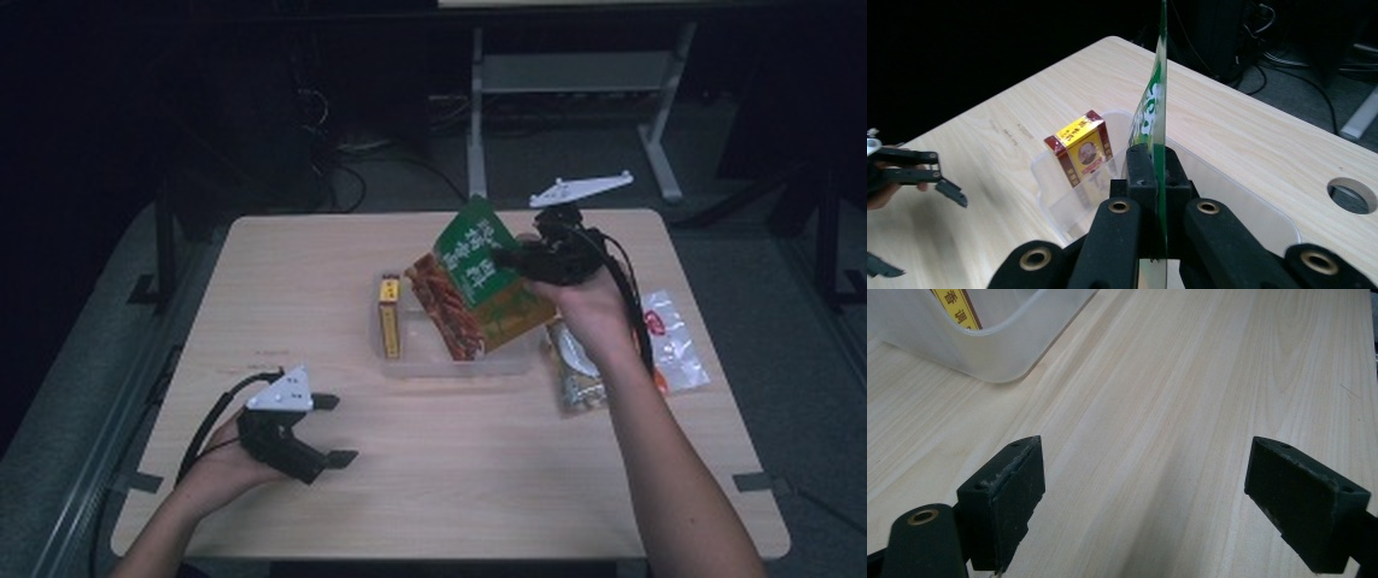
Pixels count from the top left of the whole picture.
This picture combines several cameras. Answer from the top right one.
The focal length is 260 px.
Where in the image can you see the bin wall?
(1051,201)

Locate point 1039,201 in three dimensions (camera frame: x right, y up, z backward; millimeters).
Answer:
(-93, -65, -296)

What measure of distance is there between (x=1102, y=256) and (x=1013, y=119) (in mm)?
467

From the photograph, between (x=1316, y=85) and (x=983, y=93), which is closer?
(x=983, y=93)

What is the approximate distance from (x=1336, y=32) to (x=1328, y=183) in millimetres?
1207

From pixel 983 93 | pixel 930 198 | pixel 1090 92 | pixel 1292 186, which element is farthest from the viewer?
pixel 983 93

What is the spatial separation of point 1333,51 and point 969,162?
1501 millimetres

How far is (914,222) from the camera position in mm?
358

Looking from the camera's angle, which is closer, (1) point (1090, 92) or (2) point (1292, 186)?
(2) point (1292, 186)

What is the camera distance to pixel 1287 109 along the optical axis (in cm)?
131.1

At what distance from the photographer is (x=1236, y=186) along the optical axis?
0.790 ft

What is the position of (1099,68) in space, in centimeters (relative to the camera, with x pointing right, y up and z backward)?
(-4.6, 15.8, -54.9)

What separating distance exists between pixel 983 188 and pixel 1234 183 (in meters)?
0.34

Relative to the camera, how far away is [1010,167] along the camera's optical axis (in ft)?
1.32

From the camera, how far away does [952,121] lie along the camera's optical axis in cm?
49.2

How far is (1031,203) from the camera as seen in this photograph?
354 mm

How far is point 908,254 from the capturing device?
32.8cm

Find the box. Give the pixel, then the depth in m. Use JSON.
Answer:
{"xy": [1082, 147], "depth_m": 0.260}

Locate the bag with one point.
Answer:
(1155,114)

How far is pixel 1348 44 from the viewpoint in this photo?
42.89 inches
